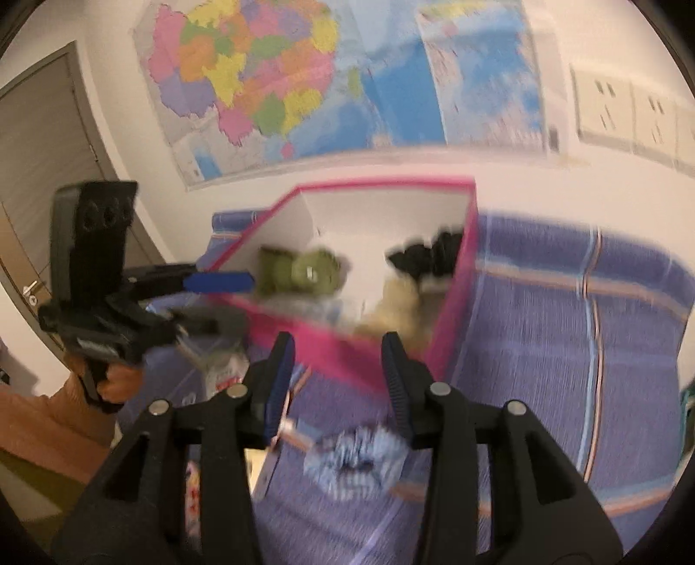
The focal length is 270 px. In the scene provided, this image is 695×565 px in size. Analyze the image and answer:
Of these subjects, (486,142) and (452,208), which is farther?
(452,208)

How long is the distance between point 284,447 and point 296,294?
0.198m

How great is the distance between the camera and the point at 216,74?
1.263ft

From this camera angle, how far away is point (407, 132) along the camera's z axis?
31.1 centimetres

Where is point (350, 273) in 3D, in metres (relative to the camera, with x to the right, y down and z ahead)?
(0.018, 0.000, 0.387)

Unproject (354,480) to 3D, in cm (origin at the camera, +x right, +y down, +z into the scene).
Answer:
(1.3, 15.5, 15.6)

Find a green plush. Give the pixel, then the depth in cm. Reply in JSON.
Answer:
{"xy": [300, 274], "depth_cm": 34.0}

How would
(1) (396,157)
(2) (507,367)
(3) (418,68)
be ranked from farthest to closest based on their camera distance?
(1) (396,157)
(3) (418,68)
(2) (507,367)

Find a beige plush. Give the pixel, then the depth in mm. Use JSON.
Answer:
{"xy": [391, 304], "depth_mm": 253}

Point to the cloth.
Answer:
(565,348)

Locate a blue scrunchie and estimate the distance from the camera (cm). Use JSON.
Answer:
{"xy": [356, 456], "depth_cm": 18.1}

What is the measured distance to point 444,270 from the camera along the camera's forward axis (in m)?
0.262

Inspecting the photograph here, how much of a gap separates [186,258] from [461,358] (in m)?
1.357

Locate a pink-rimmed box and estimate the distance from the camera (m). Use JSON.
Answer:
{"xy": [348, 343], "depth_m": 0.180}

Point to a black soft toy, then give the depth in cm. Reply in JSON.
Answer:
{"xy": [426, 257], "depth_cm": 27.1}

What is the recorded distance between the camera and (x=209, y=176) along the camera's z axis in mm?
630

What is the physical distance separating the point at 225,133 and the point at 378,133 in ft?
1.162

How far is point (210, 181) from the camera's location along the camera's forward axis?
641mm

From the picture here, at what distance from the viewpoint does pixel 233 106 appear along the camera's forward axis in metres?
0.425

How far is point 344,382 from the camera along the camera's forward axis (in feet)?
0.845

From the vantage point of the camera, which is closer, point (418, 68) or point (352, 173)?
point (418, 68)

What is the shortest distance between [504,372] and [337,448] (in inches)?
6.72

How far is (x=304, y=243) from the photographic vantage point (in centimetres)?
47.3
